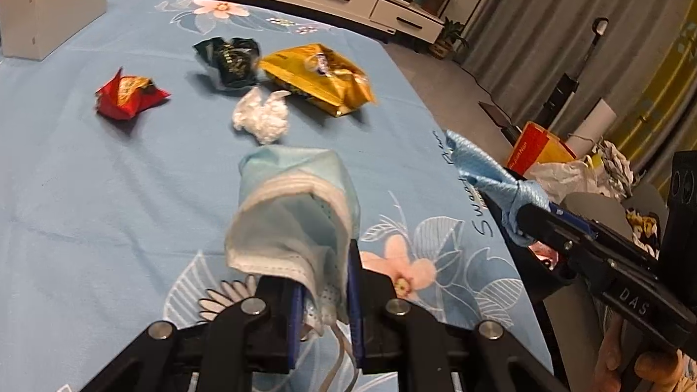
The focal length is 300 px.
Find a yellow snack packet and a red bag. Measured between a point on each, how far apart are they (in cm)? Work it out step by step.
Yellow snack packet: at (311, 71), depth: about 32.0 cm
Red bag: at (122, 97), depth: about 22.3 cm
Offset across the image: about 17.4 cm
Depth offset = 32.0 - 22.3 = 9.7 cm
Total distance = sqrt(offset across the image^2 + depth offset^2) = sqrt(17.4^2 + 9.7^2) = 19.9 cm
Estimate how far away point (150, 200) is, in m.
0.205
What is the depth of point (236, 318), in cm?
6.8
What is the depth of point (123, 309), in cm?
14.6
